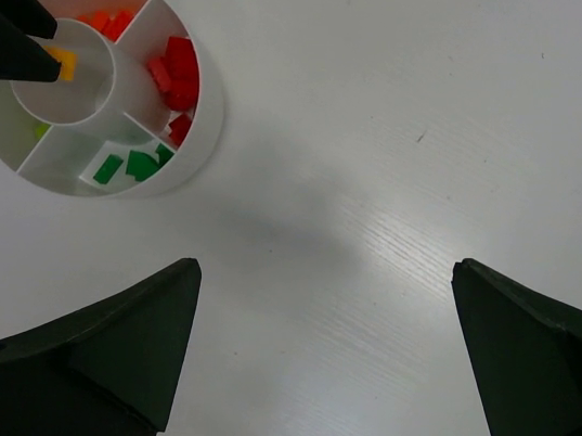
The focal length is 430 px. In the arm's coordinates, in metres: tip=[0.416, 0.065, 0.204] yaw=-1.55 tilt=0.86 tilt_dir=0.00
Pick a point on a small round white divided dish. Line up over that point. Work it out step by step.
Small round white divided dish: pixel (102, 114)
Where the gripper would land: (323, 234)
Error right in the image ≈ -0.130 m
Error up in the image ≈ 0.079 m
Image right, in the arm's axes = (cos(yaw), sin(yaw)) = (cos(-1.55), sin(-1.55)) = (0.021, -1.000)
Image up, in the arm's axes = (-sin(yaw), cos(yaw)) = (1.000, 0.021)
Move = error right · image right + error up · image up = -0.130 · (0.021, -1.000) + 0.079 · (1.000, 0.021) = (0.076, 0.132) m
Target = tip + move = (0.416, 0.065) + (0.076, 0.132) = (0.492, 0.197) m
Length of the move = √(0.076² + 0.132²) = 0.152 m
Lined up before the move (within 0.02 m)? 0.152 ≥ 0.02, so no
